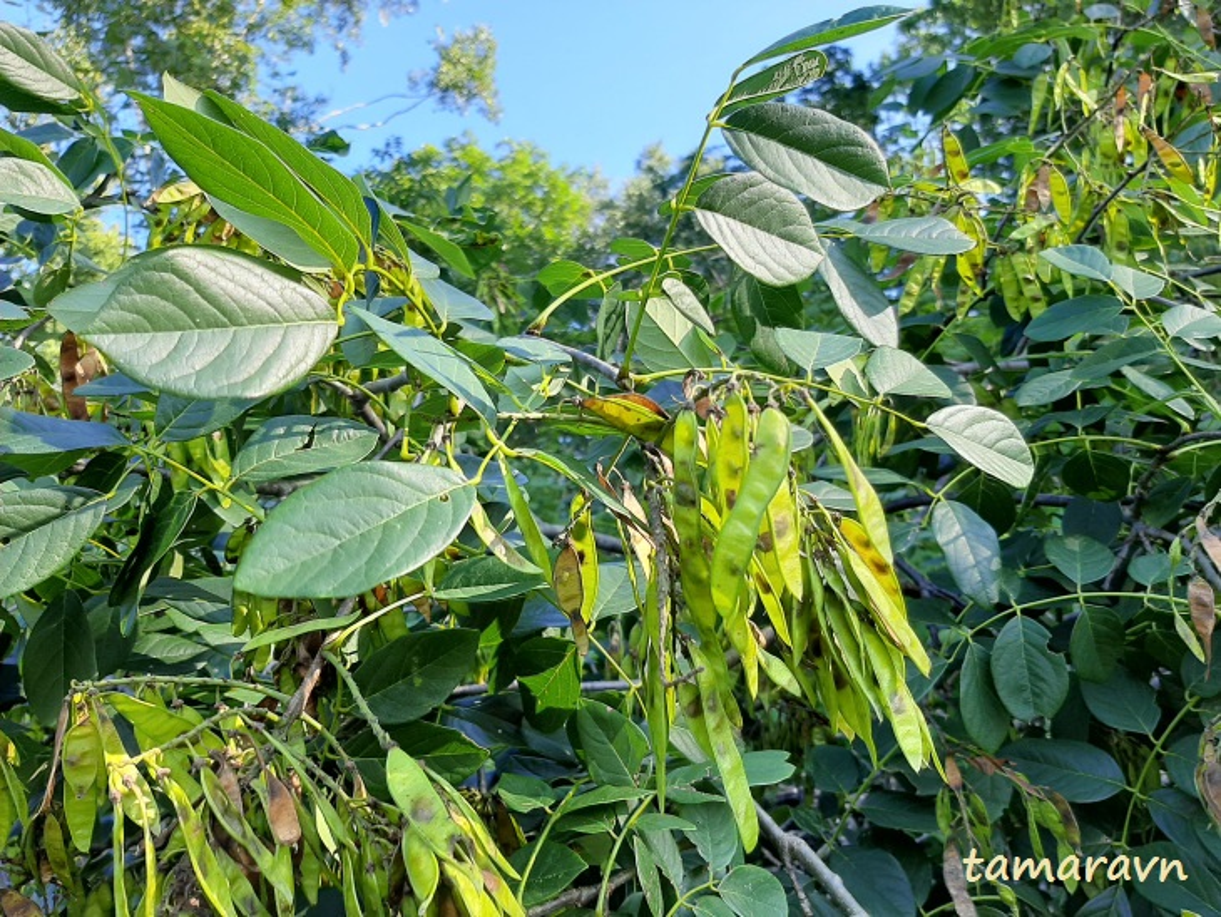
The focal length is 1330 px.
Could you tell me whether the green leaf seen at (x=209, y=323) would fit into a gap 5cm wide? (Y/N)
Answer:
Y
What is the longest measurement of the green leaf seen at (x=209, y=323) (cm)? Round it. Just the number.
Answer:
7
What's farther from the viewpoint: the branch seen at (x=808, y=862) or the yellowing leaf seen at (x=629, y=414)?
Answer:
branch
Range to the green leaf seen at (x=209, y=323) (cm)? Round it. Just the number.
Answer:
33
